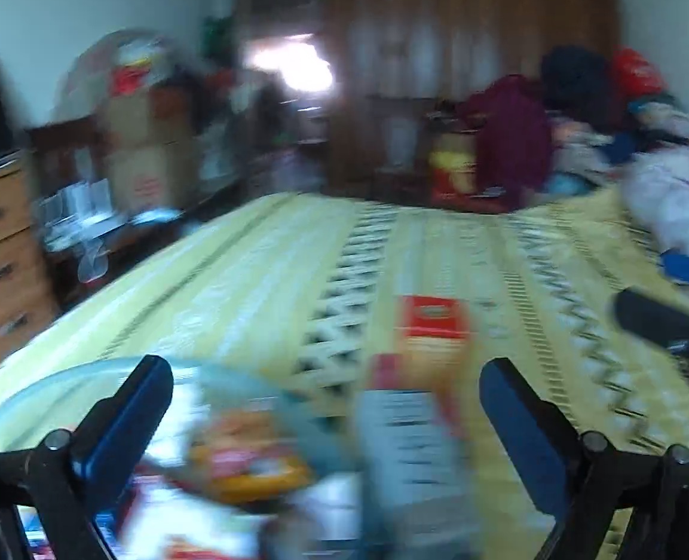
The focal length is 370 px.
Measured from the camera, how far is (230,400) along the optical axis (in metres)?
0.318

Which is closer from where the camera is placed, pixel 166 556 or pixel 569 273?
pixel 166 556

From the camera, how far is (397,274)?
0.823 meters

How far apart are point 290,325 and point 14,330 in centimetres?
93.8

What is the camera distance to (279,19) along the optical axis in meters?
2.108

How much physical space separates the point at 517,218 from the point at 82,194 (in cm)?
168.1

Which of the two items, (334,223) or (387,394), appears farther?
(334,223)

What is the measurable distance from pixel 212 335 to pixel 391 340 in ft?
0.969

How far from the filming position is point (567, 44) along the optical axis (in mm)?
1489

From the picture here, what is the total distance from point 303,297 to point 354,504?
510mm

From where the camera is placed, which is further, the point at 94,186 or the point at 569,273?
the point at 94,186

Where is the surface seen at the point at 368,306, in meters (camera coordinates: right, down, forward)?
(0.045, 0.051, 0.692)

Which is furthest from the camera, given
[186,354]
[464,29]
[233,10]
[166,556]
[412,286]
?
[233,10]

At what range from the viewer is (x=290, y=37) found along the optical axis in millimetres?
2163

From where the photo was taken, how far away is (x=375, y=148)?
196.6 cm

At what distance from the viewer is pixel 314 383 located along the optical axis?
1.640ft

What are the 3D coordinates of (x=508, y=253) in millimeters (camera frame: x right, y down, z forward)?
(461, -69, 956)

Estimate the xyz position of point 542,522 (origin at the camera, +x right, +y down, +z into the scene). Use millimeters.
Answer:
(228, 275, 301)

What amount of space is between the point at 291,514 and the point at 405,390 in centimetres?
15.8

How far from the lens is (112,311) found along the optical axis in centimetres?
58.0

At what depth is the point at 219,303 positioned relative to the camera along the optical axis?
657mm

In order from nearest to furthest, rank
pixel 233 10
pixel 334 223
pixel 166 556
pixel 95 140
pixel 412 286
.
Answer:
1. pixel 166 556
2. pixel 412 286
3. pixel 334 223
4. pixel 95 140
5. pixel 233 10

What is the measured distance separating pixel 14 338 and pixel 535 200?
2.086 metres
